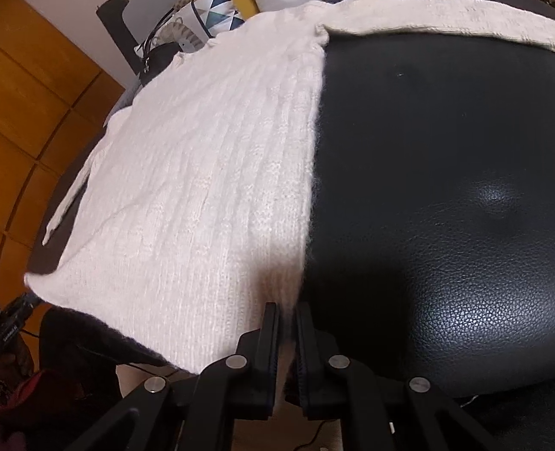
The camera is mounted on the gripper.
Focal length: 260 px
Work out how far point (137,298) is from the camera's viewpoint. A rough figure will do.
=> About 7 in.
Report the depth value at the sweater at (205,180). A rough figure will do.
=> About 8 in.
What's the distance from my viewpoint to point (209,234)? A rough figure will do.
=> About 6 in.
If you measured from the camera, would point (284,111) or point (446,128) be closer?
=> Point (446,128).
